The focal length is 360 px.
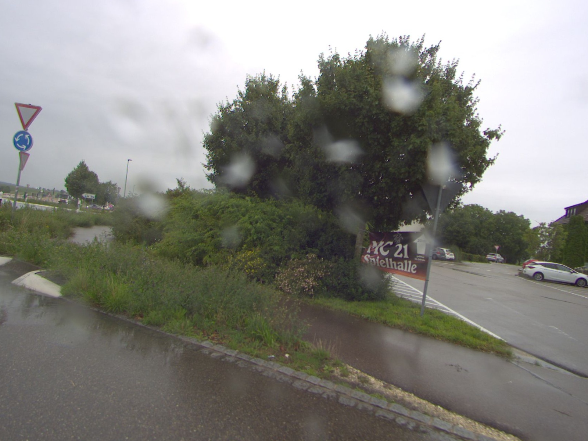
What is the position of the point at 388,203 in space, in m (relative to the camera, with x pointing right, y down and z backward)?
(2.32, -0.40, -8.86)

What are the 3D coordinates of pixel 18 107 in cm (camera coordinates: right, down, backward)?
(-811, -320, -1080)

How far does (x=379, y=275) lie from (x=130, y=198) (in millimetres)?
11117

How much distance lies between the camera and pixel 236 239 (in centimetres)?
984

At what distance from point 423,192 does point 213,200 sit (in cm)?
595

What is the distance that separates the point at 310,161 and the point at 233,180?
4950 mm

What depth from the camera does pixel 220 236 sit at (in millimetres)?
10082

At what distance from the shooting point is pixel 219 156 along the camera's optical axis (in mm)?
12379

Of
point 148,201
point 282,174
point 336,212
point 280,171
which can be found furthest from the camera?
point 148,201

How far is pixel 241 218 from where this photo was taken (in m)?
10.4

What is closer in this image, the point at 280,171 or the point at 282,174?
the point at 282,174

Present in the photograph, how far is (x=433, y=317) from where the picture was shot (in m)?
7.13

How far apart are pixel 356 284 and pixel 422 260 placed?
5.28 ft

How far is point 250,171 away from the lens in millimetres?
12730

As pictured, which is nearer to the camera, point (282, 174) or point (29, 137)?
point (29, 137)

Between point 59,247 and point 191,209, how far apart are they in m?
4.40

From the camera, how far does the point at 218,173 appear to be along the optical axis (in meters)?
13.3

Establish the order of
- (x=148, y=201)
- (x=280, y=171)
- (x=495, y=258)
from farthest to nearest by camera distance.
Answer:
(x=495, y=258) → (x=148, y=201) → (x=280, y=171)

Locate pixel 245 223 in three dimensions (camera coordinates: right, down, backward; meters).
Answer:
(-1.36, 0.09, -10.20)

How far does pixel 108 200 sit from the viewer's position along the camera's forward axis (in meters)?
75.2

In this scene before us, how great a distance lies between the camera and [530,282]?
76.9 feet

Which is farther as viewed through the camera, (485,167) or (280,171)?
(280,171)

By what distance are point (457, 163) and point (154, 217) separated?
35.1ft
